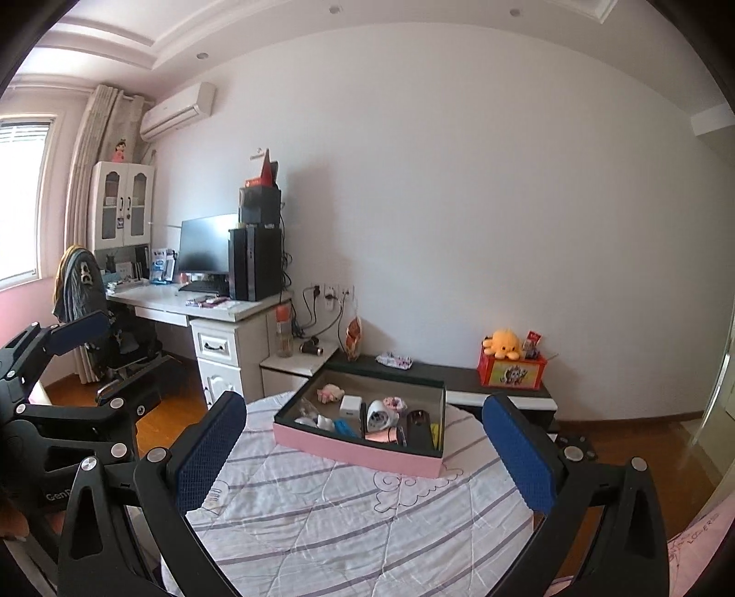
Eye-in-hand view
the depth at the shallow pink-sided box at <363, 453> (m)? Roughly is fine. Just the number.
0.40
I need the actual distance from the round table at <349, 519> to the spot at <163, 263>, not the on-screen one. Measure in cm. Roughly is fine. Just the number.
227
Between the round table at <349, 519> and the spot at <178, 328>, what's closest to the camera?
round table at <349, 519>
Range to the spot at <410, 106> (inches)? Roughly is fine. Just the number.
49
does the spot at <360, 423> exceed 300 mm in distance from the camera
Yes.
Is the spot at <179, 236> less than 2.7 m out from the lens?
Yes.
